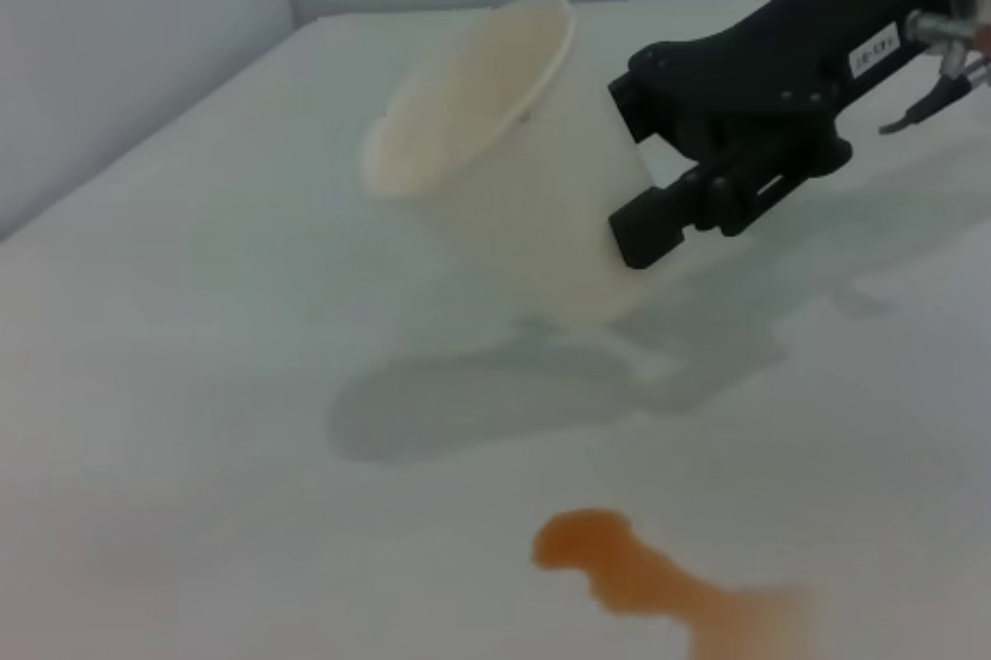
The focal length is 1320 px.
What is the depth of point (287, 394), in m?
0.466
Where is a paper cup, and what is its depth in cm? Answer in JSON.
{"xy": [511, 170], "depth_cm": 38.0}
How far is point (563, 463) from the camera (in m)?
0.411
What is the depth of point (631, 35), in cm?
81.0
